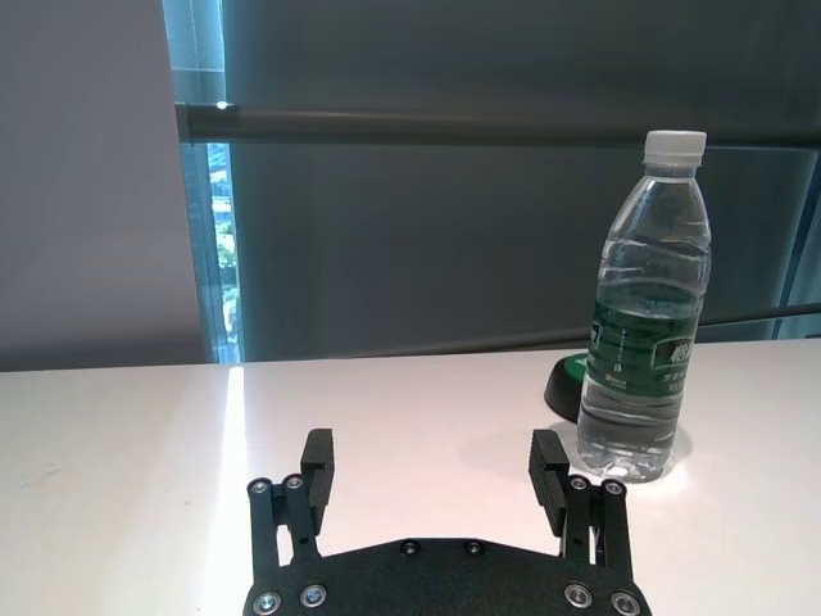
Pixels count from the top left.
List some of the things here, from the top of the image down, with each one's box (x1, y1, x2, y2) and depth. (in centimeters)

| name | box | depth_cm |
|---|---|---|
| clear plastic water bottle | [577, 131, 711, 481] | 30.1 |
| black and green button | [544, 353, 588, 422] | 41.7 |

